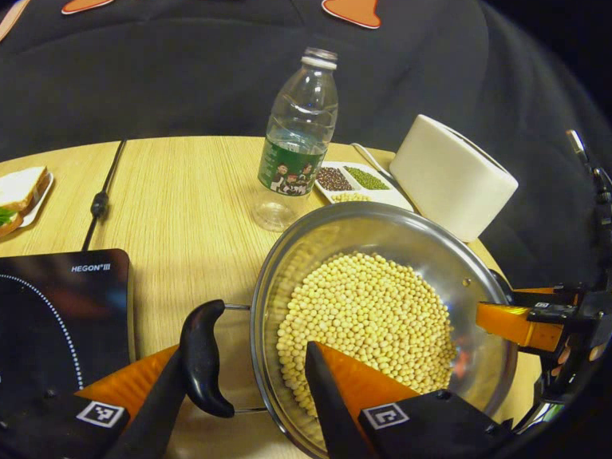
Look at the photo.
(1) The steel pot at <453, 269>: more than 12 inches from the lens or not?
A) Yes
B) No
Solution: B)
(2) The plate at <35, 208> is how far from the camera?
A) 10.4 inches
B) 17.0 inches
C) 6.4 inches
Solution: C)
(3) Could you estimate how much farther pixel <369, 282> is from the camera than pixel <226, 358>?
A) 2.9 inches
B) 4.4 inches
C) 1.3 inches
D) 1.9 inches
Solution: A)
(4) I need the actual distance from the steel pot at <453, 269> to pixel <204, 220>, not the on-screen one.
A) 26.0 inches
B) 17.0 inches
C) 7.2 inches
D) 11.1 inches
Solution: D)
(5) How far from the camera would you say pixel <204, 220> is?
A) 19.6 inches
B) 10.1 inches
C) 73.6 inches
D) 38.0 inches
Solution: B)
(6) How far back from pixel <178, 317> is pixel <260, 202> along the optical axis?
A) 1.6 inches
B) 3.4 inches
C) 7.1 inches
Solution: B)
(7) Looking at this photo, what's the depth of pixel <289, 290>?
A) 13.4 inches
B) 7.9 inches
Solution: B)
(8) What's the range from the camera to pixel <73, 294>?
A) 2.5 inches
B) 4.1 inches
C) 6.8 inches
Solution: B)
